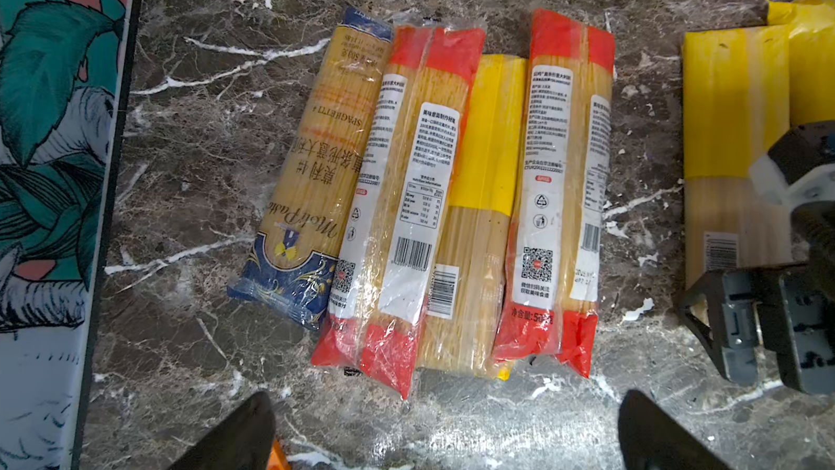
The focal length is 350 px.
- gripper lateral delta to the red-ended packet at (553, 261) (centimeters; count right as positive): 8
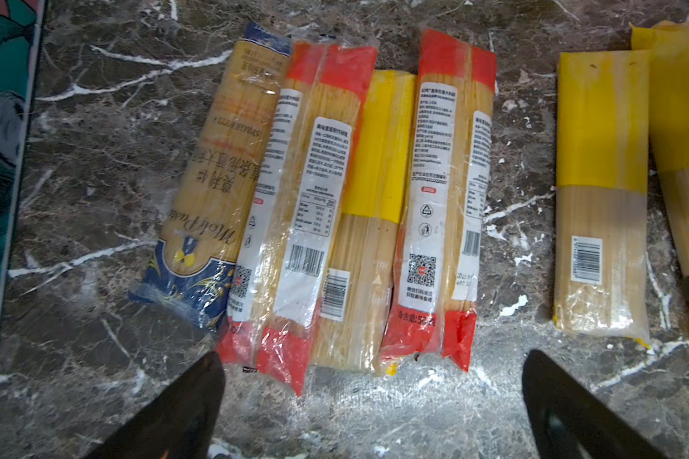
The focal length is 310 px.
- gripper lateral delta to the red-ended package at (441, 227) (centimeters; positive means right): 6
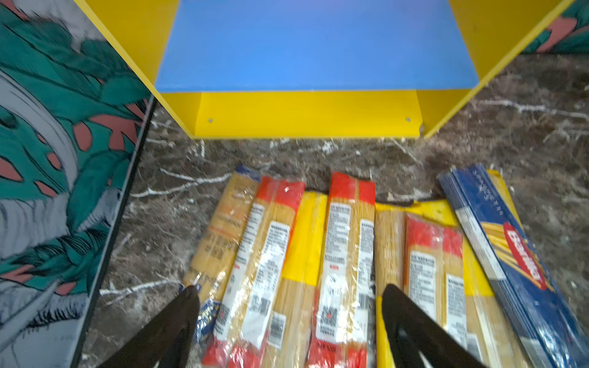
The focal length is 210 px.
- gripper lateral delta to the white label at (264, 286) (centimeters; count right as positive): -4
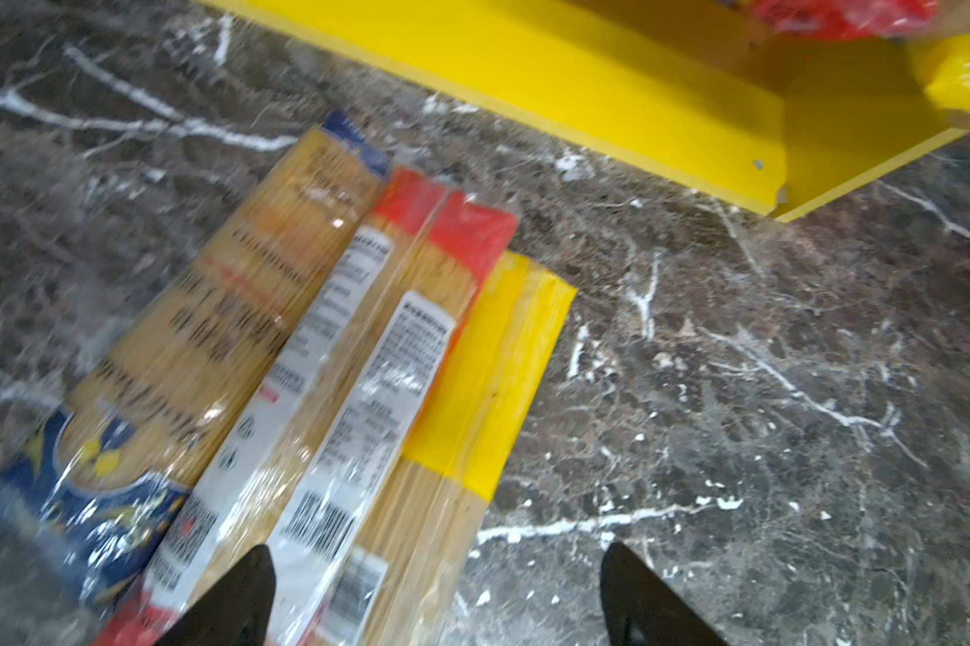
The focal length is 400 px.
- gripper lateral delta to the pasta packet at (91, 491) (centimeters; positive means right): -15
